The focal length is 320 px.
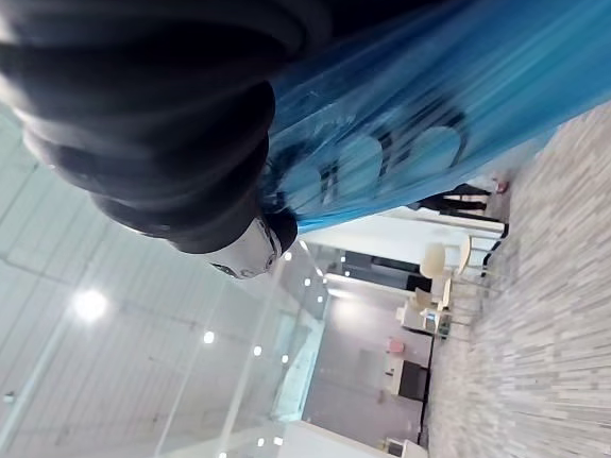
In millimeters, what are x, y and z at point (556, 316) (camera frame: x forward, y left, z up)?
(1778, -1376, -479)

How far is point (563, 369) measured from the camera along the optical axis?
1.603 m

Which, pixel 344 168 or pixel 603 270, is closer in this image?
pixel 344 168

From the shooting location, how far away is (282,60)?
124 millimetres

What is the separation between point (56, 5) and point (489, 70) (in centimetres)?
16.2

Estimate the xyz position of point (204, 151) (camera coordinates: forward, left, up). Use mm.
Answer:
(133, 42, 32)

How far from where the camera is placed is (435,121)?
0.167m

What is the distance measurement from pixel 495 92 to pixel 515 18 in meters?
0.031

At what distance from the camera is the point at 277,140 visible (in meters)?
0.189

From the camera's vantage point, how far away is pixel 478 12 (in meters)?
0.131

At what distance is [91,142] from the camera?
0.398 ft

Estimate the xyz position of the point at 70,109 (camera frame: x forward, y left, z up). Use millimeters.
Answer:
(107, 79, 40)

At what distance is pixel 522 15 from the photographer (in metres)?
0.125

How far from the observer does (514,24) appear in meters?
0.127

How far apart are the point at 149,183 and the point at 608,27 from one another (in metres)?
0.189

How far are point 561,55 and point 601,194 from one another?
1940 mm

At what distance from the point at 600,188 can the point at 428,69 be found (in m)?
1.968

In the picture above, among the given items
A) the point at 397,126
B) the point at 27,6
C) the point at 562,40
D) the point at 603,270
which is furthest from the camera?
the point at 603,270

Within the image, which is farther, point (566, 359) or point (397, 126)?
point (566, 359)

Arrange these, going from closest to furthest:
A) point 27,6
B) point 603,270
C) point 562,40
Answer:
point 27,6 < point 562,40 < point 603,270

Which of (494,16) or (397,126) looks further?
(397,126)

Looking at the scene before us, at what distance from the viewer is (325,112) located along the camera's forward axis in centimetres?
17.0

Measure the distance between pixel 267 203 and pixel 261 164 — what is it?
0.065 meters
